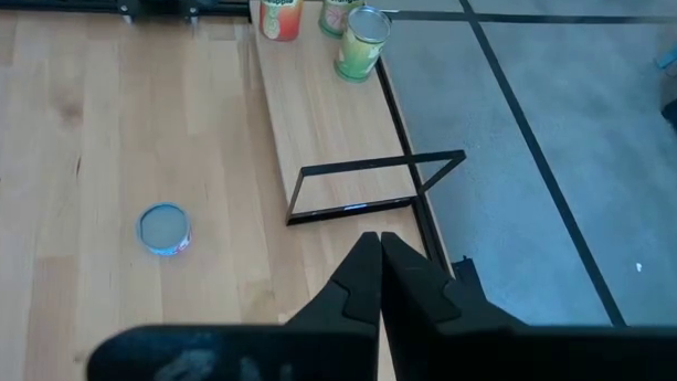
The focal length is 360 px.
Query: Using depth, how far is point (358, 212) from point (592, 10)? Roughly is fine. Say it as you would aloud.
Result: three hundred centimetres
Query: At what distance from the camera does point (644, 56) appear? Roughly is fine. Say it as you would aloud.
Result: two hundred forty-six centimetres
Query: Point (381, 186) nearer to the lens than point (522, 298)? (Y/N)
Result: Y
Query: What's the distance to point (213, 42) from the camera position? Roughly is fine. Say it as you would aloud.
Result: sixty-three centimetres
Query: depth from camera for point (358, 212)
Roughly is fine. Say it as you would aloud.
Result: fifty-seven centimetres
